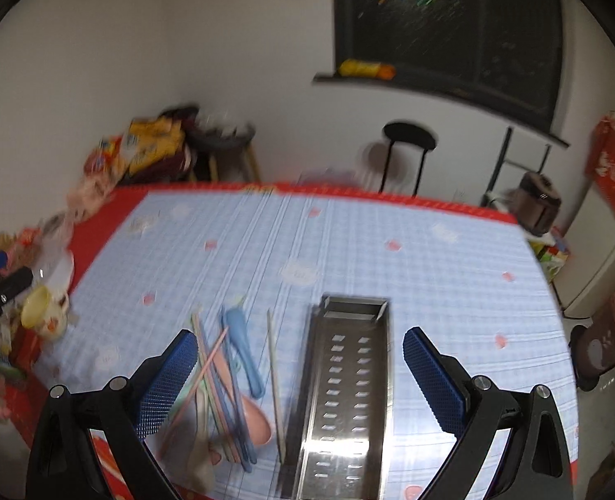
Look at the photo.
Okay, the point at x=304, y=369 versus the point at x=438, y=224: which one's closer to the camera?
the point at x=304, y=369
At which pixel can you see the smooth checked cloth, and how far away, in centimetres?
x=341, y=247, 47.0 cm
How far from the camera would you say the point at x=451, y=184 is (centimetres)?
127.4 cm
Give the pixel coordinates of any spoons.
x=250, y=369
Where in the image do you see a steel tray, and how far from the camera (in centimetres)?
x=347, y=398, 27.9 cm
